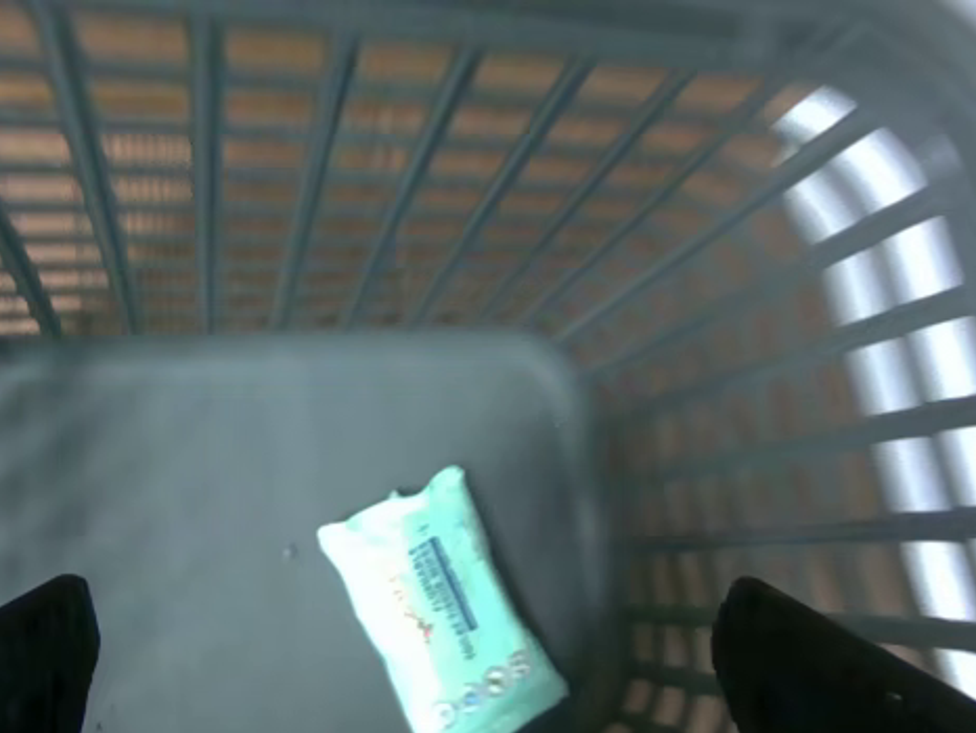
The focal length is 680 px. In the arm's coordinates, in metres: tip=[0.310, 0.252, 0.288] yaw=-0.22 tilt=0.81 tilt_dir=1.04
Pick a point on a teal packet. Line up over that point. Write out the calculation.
Teal packet: pixel (476, 681)
Where the gripper would land: (235, 596)
Gap right in the image ≈ 0.115 m
Gap up in the image ≈ -0.039 m
Image right, in the arm's axes = (cos(yaw), sin(yaw)) = (cos(-0.22), sin(-0.22)) = (0.976, -0.218)
Image up, in the arm's axes = (-sin(yaw), cos(yaw)) = (0.218, 0.976)
Move = gap right × image right + gap up × image up = 0.115 × (0.976, -0.218) + (-0.039) × (0.218, 0.976) = (0.104, -0.063) m
Goal = tip + move = (0.310, 0.252) + (0.104, -0.063) = (0.414, 0.189) m
Length of the move = √(0.104² + (-0.063)²) = 0.122 m
Lined up already (within 0.02 m)? 0.122 ≥ 0.02, so no
